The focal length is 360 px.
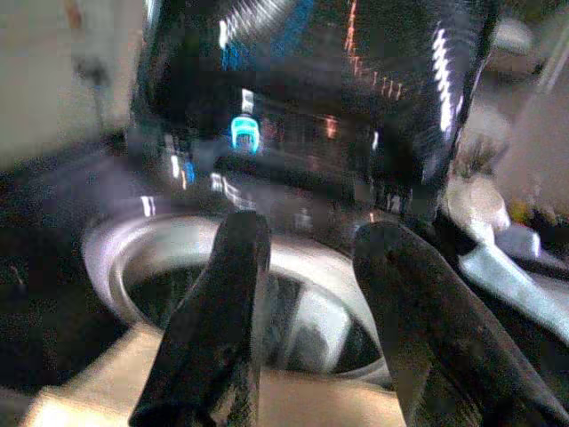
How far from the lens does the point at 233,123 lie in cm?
46.6

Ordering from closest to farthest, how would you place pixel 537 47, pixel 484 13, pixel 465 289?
pixel 465 289, pixel 484 13, pixel 537 47

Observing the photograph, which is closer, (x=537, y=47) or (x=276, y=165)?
(x=276, y=165)

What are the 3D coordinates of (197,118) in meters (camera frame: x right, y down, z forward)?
(-0.113, -0.118, 0.469)

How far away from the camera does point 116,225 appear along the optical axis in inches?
19.05

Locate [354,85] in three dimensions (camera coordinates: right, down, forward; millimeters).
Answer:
(85, -151, 442)

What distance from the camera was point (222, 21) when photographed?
438 millimetres

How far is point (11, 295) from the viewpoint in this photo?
277 mm

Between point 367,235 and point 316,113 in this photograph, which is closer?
point 367,235

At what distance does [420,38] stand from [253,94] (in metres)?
0.212

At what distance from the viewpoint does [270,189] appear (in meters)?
0.521

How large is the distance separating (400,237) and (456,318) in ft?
0.083

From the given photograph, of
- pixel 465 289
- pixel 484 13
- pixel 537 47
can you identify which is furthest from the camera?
pixel 537 47

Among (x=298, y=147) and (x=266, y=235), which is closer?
(x=266, y=235)

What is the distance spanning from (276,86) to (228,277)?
413 mm

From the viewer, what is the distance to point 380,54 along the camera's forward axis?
1.424ft

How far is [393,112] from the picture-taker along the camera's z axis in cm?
44.8

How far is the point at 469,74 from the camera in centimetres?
43.9

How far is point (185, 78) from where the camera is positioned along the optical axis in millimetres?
453

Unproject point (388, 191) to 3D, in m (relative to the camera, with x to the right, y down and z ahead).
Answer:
(0.143, -0.024, 0.500)

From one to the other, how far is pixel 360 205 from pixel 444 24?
0.815 ft

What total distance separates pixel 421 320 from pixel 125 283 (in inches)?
18.89

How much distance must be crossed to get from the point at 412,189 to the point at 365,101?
0.136 metres
